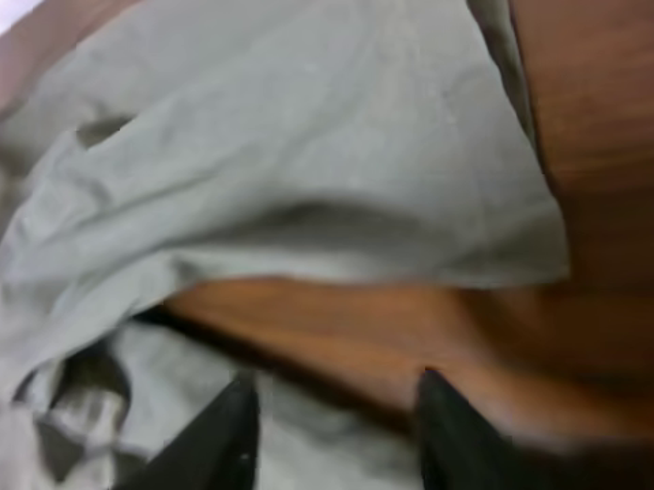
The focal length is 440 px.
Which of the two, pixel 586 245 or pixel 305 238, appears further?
pixel 305 238

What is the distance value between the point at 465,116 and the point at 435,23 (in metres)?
0.043

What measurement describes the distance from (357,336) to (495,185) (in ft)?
0.233

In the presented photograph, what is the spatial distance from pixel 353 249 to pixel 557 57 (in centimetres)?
9.3

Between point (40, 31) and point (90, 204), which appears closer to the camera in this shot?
point (90, 204)

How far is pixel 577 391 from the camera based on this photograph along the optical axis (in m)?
0.119

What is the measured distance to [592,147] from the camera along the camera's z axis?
128 millimetres

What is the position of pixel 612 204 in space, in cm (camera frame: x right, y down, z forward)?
(8.0, -1.1, 12.2)

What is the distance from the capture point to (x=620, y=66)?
12.7 cm

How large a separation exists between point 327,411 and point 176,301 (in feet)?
0.343

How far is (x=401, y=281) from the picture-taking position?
0.510ft

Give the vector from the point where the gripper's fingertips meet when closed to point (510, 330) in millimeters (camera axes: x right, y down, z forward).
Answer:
(54, -9, 37)

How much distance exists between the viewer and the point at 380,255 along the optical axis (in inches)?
6.38

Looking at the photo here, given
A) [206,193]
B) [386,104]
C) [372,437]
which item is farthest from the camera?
[206,193]

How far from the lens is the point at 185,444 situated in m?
0.064

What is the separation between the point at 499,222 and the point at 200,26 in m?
0.215

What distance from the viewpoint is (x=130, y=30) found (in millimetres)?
306

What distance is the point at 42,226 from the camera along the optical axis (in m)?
0.266

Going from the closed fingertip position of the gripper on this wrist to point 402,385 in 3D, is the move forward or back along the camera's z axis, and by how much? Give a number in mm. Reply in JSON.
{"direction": "forward", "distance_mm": 53}

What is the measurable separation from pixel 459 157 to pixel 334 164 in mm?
53

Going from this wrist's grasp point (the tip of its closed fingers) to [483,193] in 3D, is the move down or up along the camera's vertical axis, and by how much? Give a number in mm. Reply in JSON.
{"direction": "up", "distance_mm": 51}

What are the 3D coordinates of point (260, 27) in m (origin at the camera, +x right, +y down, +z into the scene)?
(-0.034, -0.111, 0.225)

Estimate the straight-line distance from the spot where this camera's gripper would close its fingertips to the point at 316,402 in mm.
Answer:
75

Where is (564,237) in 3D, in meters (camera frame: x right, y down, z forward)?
(0.070, -0.002, 0.128)

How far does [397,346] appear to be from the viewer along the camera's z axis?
0.498 ft

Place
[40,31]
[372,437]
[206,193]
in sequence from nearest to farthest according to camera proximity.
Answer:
[372,437] < [206,193] < [40,31]
